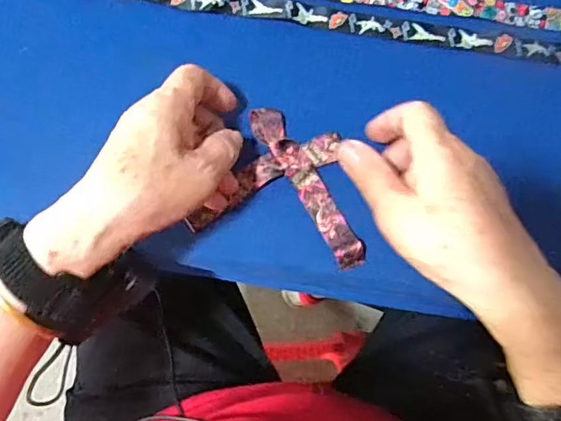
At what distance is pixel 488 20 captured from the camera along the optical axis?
1.386 feet

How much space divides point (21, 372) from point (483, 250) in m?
0.272

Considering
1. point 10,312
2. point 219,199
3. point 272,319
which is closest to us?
point 10,312

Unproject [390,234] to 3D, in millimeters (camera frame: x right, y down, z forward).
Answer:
(66, 14, 320)

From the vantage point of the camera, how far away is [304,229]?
0.388m

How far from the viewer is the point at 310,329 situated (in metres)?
1.061

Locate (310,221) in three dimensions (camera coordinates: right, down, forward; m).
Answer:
(0.022, 0.008, 0.388)

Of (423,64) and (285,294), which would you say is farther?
(285,294)

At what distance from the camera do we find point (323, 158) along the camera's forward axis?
0.393 metres

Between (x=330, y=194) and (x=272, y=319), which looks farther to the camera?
(x=272, y=319)

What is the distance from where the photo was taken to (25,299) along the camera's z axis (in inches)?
11.03

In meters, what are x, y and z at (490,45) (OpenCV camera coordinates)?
(0.166, -0.130, 0.420)

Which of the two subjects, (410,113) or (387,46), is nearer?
(410,113)

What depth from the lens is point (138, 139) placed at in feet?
1.004

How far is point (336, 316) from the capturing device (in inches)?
43.19

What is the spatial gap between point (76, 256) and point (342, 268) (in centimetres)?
18.4

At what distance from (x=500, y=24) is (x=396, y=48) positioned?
8.4 centimetres

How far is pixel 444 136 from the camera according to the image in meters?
0.327

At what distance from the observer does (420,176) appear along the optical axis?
319mm

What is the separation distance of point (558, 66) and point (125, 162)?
1.131ft

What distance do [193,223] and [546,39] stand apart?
1.026 ft

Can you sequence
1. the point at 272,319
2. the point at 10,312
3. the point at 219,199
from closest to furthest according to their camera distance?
1. the point at 10,312
2. the point at 219,199
3. the point at 272,319

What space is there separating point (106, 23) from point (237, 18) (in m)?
0.106
